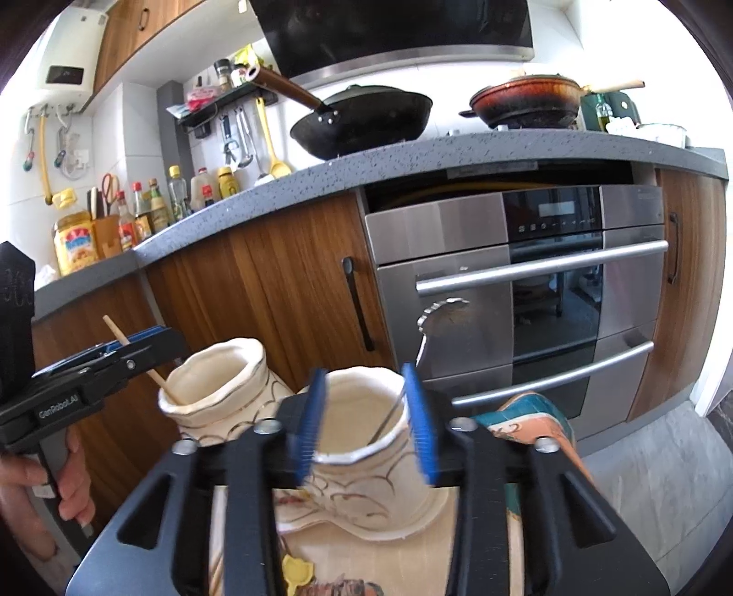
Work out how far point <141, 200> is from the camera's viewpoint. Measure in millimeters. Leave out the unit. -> 612
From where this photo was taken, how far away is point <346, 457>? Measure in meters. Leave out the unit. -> 0.122
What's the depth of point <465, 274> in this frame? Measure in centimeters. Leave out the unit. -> 35.8
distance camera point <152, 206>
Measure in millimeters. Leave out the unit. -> 687
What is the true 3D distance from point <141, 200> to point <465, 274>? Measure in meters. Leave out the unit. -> 0.895
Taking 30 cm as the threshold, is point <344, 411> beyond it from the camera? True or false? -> false
